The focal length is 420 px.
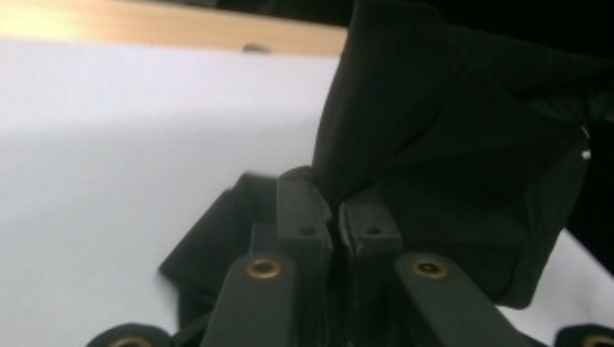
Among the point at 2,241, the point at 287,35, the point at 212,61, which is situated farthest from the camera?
the point at 287,35

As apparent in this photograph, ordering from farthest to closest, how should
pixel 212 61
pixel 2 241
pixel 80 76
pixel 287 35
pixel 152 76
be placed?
pixel 287 35
pixel 212 61
pixel 152 76
pixel 80 76
pixel 2 241

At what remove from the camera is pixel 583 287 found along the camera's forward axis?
0.472 metres

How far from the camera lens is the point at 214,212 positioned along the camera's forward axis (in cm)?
26.9

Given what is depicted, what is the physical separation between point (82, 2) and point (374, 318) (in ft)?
1.383

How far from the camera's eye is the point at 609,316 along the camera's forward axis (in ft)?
1.500

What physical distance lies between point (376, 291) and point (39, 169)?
222mm

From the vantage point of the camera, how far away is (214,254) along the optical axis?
0.250 meters

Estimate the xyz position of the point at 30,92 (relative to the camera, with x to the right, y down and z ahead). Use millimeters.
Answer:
(-178, -52, 258)

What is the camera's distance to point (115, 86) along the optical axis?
302mm

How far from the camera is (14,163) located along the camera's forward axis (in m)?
0.222

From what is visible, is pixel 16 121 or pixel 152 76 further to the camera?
pixel 152 76

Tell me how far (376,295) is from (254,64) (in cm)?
37.6

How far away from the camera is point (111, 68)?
312 millimetres

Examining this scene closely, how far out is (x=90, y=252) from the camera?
0.698 ft

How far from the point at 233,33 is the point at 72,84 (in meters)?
0.244

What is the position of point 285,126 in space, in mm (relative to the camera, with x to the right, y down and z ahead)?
(-20, -42, 381)

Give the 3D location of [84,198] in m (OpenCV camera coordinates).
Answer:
(-0.127, 0.014, 0.231)

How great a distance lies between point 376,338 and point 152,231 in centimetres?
19.0

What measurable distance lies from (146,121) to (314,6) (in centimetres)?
116.6

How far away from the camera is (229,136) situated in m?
0.332

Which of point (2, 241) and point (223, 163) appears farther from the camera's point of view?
point (223, 163)

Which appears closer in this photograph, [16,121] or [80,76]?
[16,121]
